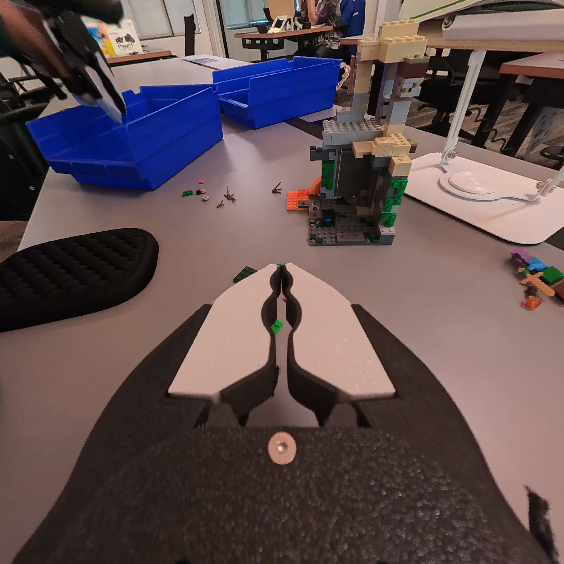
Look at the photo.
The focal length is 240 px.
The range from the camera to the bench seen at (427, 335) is 20.0 cm.
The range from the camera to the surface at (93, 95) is 40.4 cm.
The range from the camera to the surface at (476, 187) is 32.8 cm.
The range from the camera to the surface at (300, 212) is 33.9 cm.
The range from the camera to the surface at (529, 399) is 16.3 cm.
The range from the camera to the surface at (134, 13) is 480.4 cm.
